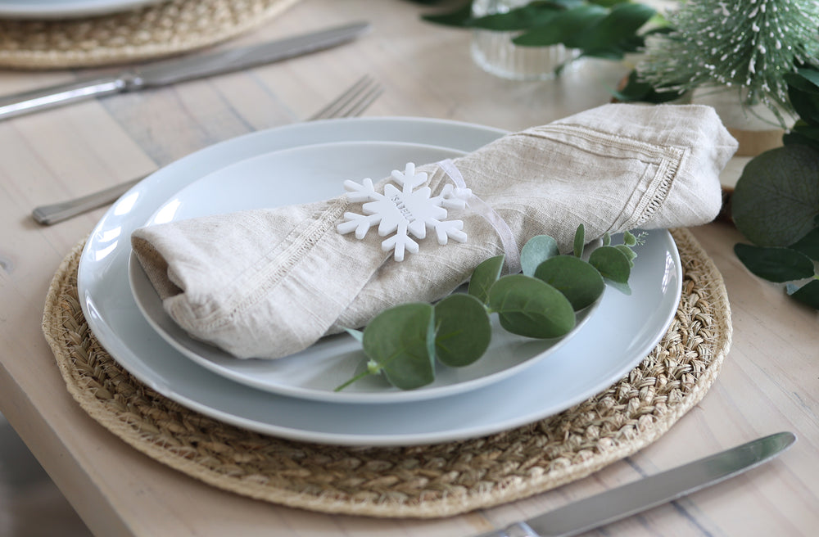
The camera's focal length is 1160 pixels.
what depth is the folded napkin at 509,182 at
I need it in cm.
53.9 cm
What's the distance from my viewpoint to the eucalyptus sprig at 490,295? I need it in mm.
474 mm
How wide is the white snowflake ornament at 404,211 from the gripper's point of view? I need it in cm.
5.2 cm
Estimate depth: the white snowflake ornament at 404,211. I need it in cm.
51.1 cm
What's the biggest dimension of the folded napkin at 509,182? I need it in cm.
25.7 cm
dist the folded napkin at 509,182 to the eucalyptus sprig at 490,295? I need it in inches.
3.3 in
